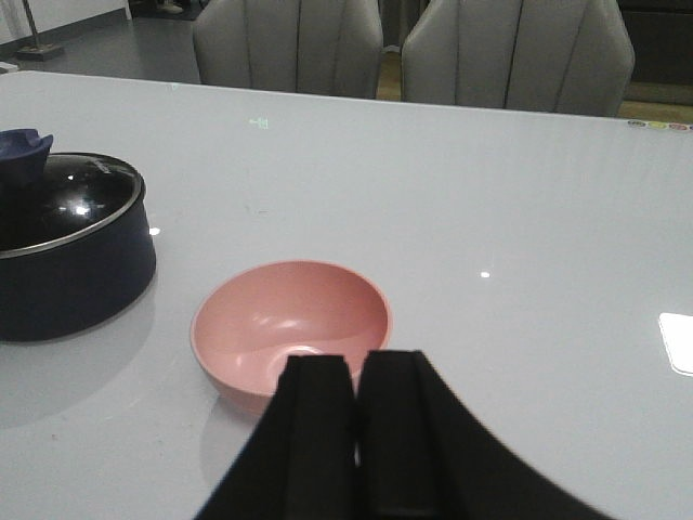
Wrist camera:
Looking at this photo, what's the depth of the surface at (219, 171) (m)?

0.672 m.

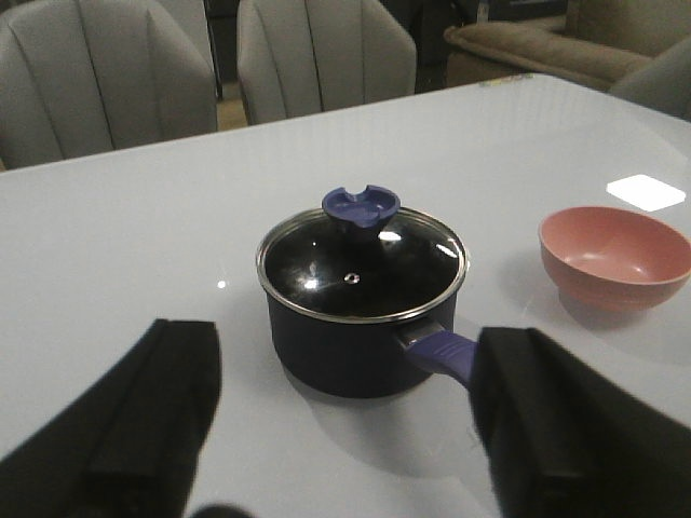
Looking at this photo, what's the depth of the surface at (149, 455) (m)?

0.074 m.

